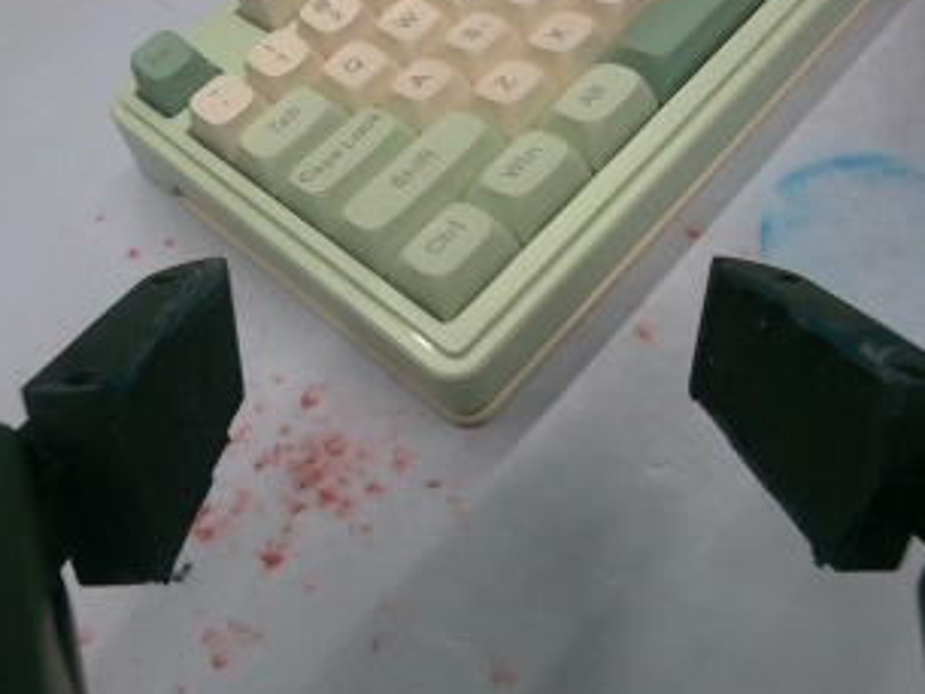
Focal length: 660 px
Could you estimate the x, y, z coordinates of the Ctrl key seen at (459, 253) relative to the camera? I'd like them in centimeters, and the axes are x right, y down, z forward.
(0.4, -1.8, 12.8)
